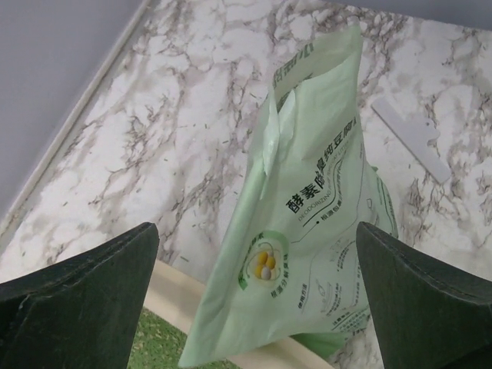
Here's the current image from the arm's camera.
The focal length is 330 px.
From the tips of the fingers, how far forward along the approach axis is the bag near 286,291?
Roughly 0.013 metres.
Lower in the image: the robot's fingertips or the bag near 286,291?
The bag near 286,291.
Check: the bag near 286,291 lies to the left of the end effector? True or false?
false
